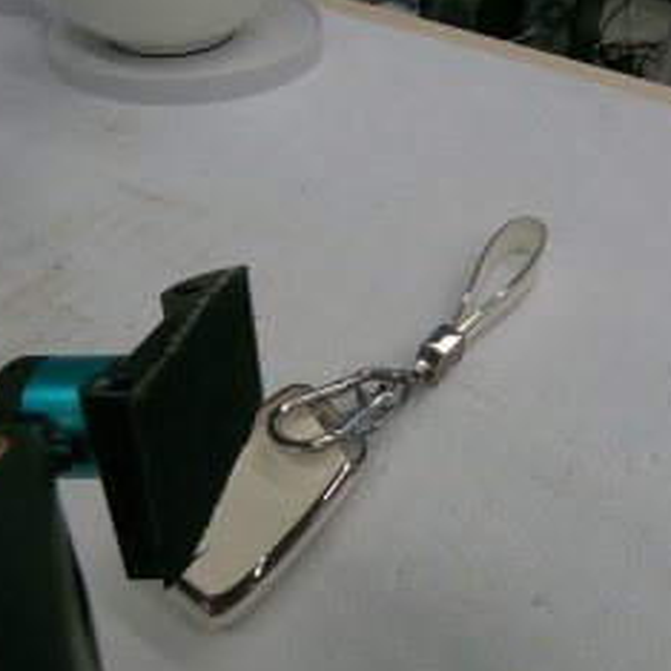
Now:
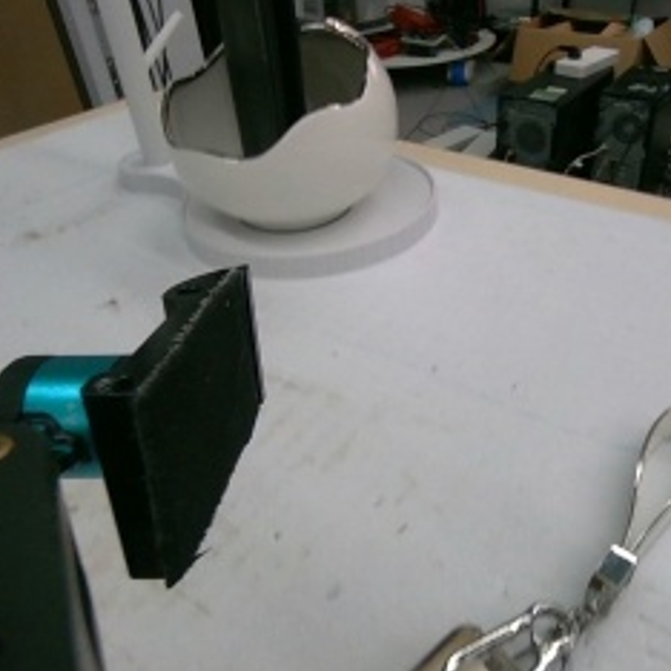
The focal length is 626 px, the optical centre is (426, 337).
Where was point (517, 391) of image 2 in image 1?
[381, 209]
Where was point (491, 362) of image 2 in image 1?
[359, 184]
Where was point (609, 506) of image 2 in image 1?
[451, 302]
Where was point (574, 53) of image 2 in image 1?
out of view
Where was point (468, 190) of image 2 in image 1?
[359, 31]
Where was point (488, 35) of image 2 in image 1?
out of view
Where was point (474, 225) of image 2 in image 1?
[360, 63]
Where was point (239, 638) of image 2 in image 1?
hidden
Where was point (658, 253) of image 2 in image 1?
[537, 97]
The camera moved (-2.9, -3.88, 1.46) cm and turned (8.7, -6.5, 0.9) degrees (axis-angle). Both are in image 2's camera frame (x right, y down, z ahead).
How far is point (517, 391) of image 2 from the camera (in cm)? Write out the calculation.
Match in image 1: (381, 209)
Lens distortion: small
Corrected for the turn = (381, 209) rotated by (-8.7, 6.5, -0.9) degrees = (451, 306)
Disparity in y = 306 - 391 = -85 px
Pixels from centre = 306 - 337 = -31 px
Depth = (focal length × move down - pixels from centre × move ahead) / disparity = (626 × (-3.88) - (-31) × 1.46) / (-85) = (-2428.88 - (-45.26)) / (-85) = -2383.62 / (-85) = 28.0 cm
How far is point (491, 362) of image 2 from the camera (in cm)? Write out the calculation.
Match in image 1: (359, 184)
Lens distortion: small
Corrected for the turn = (359, 184) rotated by (-8.7, 6.5, -0.9) degrees = (430, 283)
Disparity in y = 283 - 362 = -79 px
Pixels from centre = 283 - 337 = -54 px
Depth = (focal length × move down - pixels from centre × move ahead) / disparity = (626 × (-3.88) - (-54) × 1.46) / (-79) = (-2428.88 - (-78.84)) / (-79) = -2350.04 / (-79) = 29.7 cm
